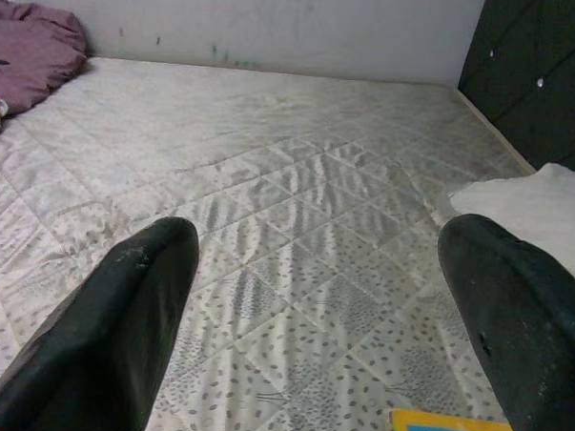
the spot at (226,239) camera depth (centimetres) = 62
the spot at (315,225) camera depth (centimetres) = 67
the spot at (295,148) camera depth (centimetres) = 88
